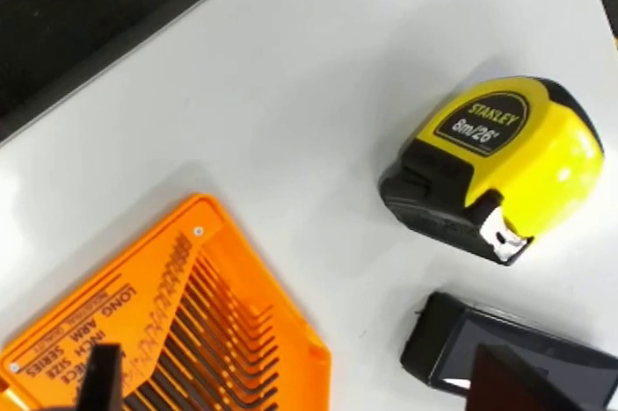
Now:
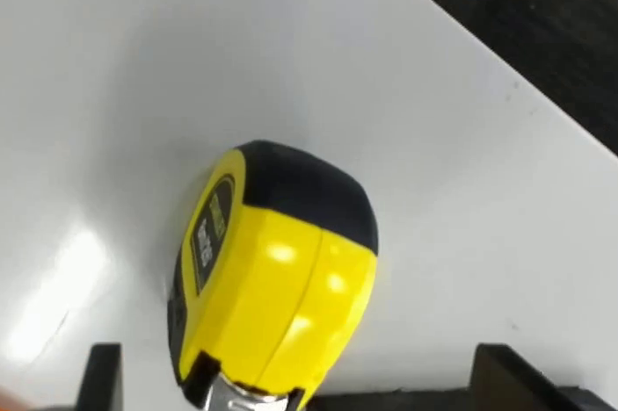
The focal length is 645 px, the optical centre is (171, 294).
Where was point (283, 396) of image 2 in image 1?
[524, 239]
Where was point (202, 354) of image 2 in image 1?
[491, 190]
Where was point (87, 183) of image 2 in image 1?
[366, 68]
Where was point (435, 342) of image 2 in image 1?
[522, 280]
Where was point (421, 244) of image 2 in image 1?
hidden
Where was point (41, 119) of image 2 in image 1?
[359, 7]
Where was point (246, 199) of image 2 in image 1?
[552, 98]
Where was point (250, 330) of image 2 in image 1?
[532, 183]
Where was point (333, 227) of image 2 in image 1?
[594, 136]
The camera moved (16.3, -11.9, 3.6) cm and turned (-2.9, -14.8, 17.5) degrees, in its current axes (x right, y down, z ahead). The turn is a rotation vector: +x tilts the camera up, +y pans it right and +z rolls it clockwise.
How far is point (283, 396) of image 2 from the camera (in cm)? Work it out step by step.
Same point in image 1: (524, 239)
Lens distortion: small
With the camera's turn undone = (524, 239) rotated by (2.9, 14.8, -17.5) degrees = (737, 37)
Shift in x = 737 − 283 = 454 px
Pixels from centre = 737 − 171 = 566 px
Depth = (focal length × move right − pixels from centre × move ahead) / shift = (645 × 16.3 − 566 × 3.6) / 454 = (10513.5 − 2037.6) / 454 = 8475.9 / 454 = 18.7 cm
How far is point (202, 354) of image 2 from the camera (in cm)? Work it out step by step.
Same point in image 1: (491, 190)
Lens distortion: small
With the camera's turn undone = (491, 190) rotated by (2.9, 14.8, -17.5) degrees = (674, -4)
Shift in x = 674 − 202 = 472 px
Pixels from centre = 674 − 171 = 503 px
Depth = (focal length × move right − pixels from centre × move ahead) / shift = (645 × 16.3 − 503 × 3.6) / 472 = (10513.5 − 1810.8) / 472 = 8702.7 / 472 = 18.4 cm
